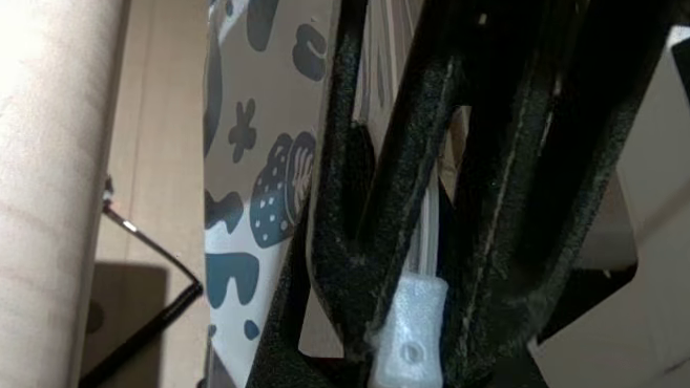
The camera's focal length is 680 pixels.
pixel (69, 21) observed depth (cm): 27
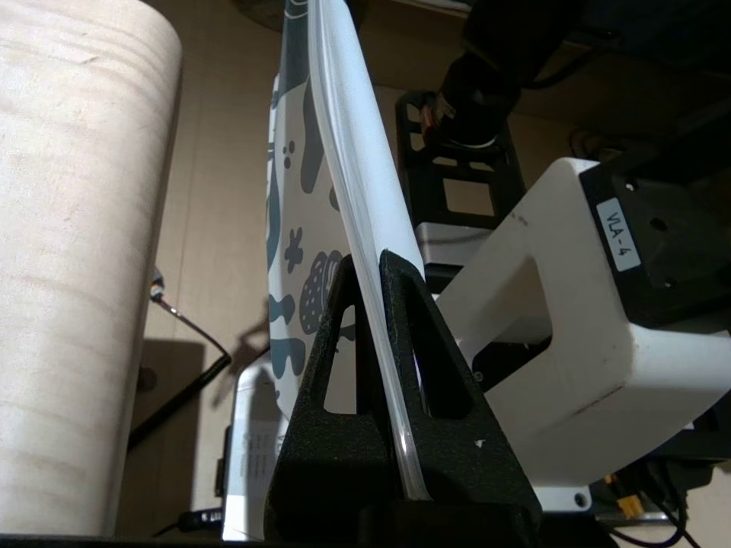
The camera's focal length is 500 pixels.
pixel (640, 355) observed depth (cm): 23
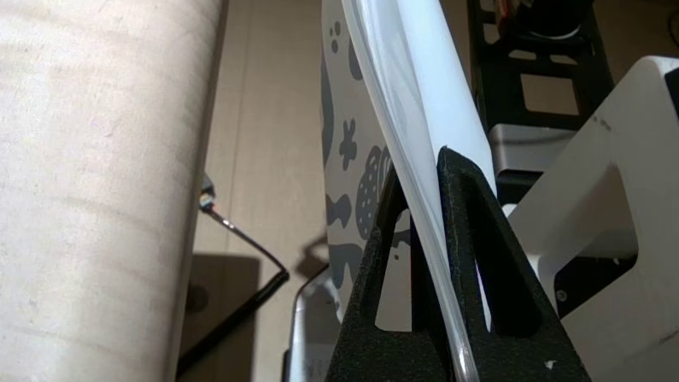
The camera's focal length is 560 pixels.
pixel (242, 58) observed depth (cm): 130
